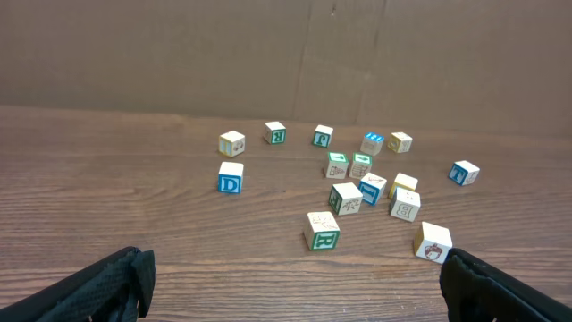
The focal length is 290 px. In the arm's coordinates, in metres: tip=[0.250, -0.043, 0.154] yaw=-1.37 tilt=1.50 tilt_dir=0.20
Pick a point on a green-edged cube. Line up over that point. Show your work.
Green-edged cube: pixel (274, 131)
Spot straight below the gripper: below the picture
Gap right in the picture ≈ -0.004 m
Gap up in the picture ≈ 0.410 m
Picture right, in the arm's axes = (cos(yaw), sin(yaw)) = (cos(-1.37), sin(-1.37)) = (0.199, -0.980)
Picture up, in the arm's axes = (-sin(yaw), cos(yaw)) = (0.980, 0.199)
Move = gap right × picture right + gap up × picture up = -0.004 × (0.199, -0.980) + 0.410 × (0.980, 0.199) = (0.401, 0.086) m
Goal = tip + move = (0.250, -0.043) + (0.401, 0.086) = (0.651, 0.043) m
Distance to move = √(0.401² + 0.086²) = 0.410 m
Lined up before moving (within 0.02 m)? 0.410 ≥ 0.02, so no
